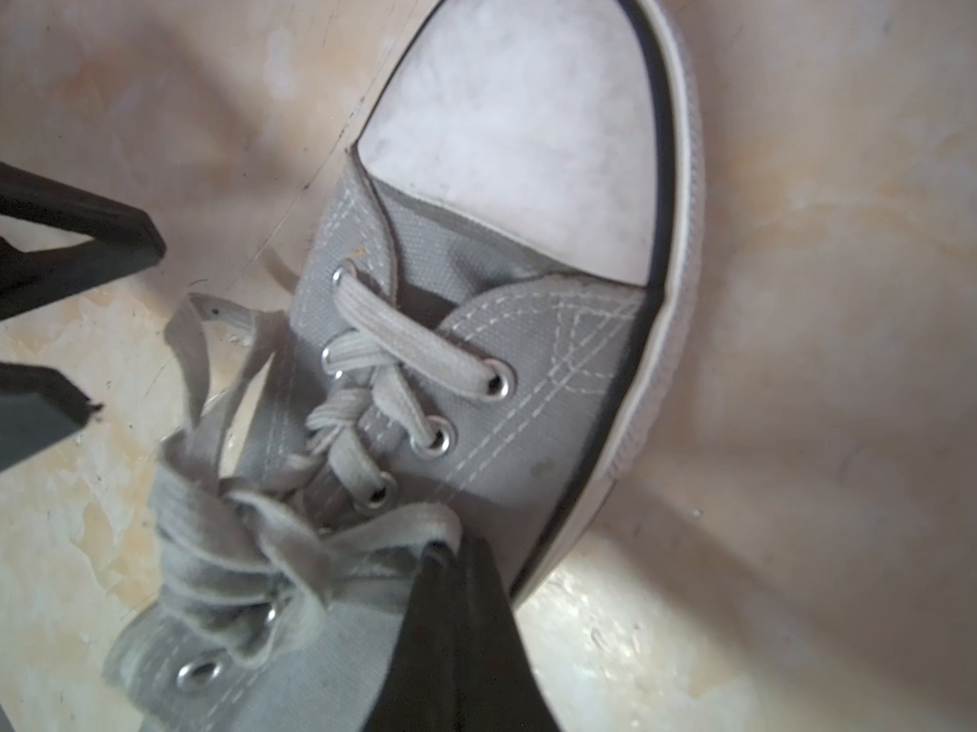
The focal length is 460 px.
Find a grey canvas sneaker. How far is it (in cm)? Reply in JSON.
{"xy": [468, 356], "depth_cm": 9.0}
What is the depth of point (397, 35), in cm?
14.5
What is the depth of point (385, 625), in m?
0.089
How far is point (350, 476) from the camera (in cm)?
9.2
